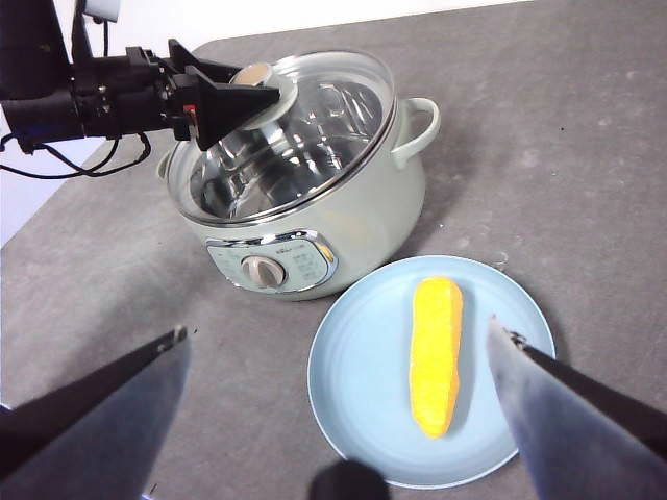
Q: Give me the direct distance from the surface at (56, 72) to the surface at (23, 455).
[1] 20.4 cm
[2] 36.0 cm
[3] 63.4 cm
[4] 11.6 cm
A: [2] 36.0 cm
Q: From the surface at (131, 66), how far is the surface at (54, 31)?
[1] 15.8 cm
[2] 7.9 cm
[3] 5.6 cm
[4] 11.2 cm
A: [3] 5.6 cm
Q: What's the camera depth reading for the surface at (23, 455)?
[1] 10.8 cm
[2] 4.4 cm
[3] 17.0 cm
[4] 6.9 cm
A: [4] 6.9 cm
Q: Which object, the surface at (70, 196) or the surface at (54, 31), has more distance to the camera?
[1] the surface at (54, 31)
[2] the surface at (70, 196)
A: [2] the surface at (70, 196)
